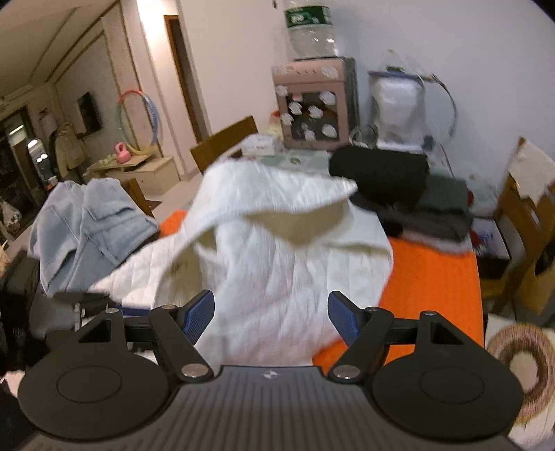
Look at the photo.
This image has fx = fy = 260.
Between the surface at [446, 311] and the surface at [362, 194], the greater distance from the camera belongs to the surface at [362, 194].
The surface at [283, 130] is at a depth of 38.2 inches.
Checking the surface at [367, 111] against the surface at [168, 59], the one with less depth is the surface at [367, 111].
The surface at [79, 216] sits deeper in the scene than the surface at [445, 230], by 4.1 inches.
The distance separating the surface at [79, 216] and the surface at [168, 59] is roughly 109.3 inches.
